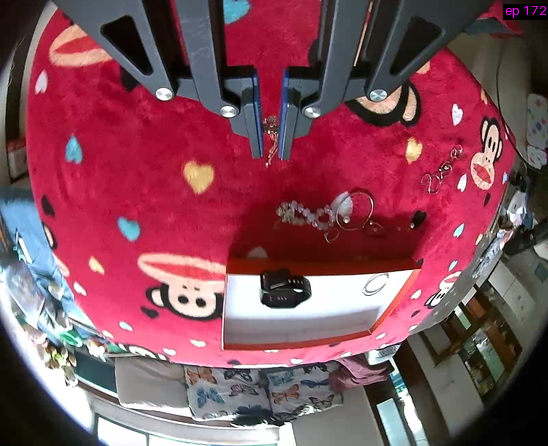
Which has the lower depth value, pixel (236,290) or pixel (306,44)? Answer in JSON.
{"estimate": "pixel (306,44)"}
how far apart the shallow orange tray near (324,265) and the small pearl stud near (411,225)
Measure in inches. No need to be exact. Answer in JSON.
{"estimate_in": 6}
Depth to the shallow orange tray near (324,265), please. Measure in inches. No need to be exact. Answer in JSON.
{"estimate_in": 9}
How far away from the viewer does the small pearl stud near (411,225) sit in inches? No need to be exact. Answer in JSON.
{"estimate_in": 10}
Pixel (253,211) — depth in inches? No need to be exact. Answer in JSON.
{"estimate_in": 8}
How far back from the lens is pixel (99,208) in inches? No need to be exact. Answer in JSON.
{"estimate_in": 7}
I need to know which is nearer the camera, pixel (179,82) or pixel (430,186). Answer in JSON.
{"estimate": "pixel (179,82)"}
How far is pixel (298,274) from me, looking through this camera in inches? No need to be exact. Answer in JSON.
{"estimate_in": 9}
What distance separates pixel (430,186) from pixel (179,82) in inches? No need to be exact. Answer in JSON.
{"estimate_in": 12}
